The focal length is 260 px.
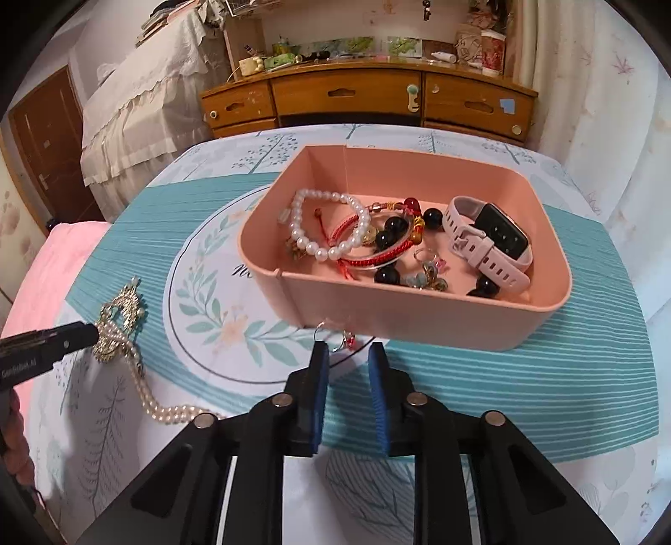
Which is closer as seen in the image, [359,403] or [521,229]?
[359,403]

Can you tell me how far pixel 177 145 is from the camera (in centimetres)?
79.3

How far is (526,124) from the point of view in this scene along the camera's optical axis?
0.509 meters

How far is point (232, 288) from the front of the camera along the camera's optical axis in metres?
0.166

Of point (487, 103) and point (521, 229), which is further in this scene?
point (487, 103)

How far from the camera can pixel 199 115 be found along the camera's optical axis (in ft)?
2.621

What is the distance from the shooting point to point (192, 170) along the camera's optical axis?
309 millimetres

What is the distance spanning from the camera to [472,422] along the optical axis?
2.66 inches

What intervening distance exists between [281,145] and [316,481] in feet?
1.193

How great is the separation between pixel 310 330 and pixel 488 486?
0.385 feet

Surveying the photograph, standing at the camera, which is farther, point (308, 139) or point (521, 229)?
point (308, 139)

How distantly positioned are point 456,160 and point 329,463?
207 millimetres

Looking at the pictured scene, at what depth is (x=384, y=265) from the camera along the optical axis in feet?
0.480

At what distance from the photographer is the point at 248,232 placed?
12.9 cm

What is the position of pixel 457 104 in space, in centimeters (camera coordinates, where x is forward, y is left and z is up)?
(55.2, -31.8, 53.3)

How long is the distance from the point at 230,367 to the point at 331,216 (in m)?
0.131

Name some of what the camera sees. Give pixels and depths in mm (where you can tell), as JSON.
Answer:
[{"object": "pink box", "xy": [420, 323], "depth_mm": 114}, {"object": "small ring", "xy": [344, 338]}]

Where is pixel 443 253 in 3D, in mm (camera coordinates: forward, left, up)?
(165, -65, 23)
